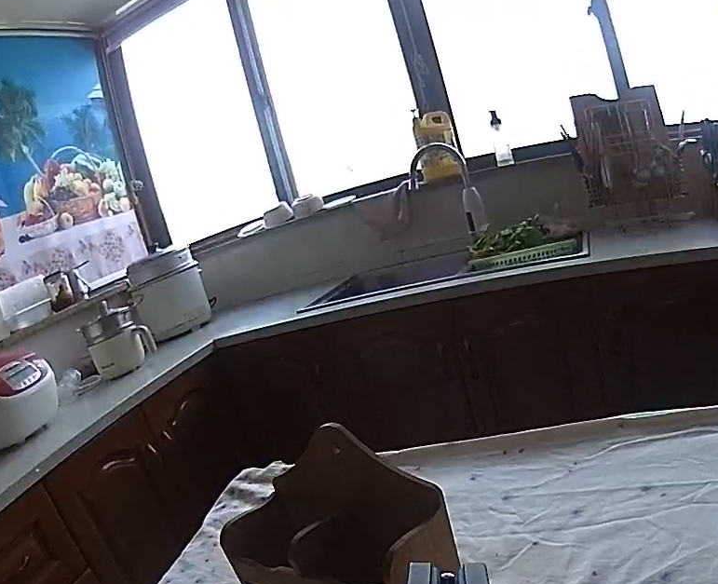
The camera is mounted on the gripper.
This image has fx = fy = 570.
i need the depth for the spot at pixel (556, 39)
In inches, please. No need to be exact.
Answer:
Looks like 71 inches.
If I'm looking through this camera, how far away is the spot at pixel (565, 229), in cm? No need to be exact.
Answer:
Approximately 159 centimetres.
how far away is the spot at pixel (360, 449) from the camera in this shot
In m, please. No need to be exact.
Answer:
Depth: 0.35 metres.
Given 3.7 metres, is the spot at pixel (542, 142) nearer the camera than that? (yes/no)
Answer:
yes
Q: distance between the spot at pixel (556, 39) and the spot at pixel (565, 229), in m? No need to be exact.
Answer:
~0.77 metres
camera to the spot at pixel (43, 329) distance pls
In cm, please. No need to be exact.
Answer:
I'd say 172 centimetres.
